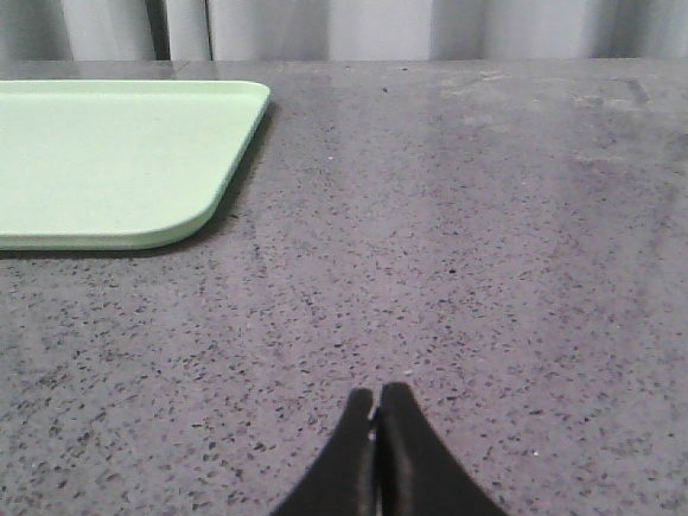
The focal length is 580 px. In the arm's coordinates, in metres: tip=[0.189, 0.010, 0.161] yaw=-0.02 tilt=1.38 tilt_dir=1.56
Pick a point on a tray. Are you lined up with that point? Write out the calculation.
Tray: at (114, 165)
Going straight down, the gripper lands: below the image
Gap right in the image: about -0.171 m
Gap up in the image: about 0.266 m
Image right, in the arm's axes = (cos(yaw), sin(yaw)) = (cos(-0.02), sin(-0.02)) = (1.000, -0.020)
Image up, in the arm's axes = (-sin(yaw), cos(yaw)) = (0.020, 1.000)
Move = gap right * image right + gap up * image up = -0.171 * (1.000, -0.020) + 0.266 * (0.020, 1.000) = (-0.166, 0.269) m
Target = tip + move = (0.189, 0.010) + (-0.166, 0.269) = (0.023, 0.279) m
Length of the move = sqrt((-0.166)^2 + 0.269^2) = 0.316 m
Lined up (within 0.02 m)? 0.316 >= 0.02, so no
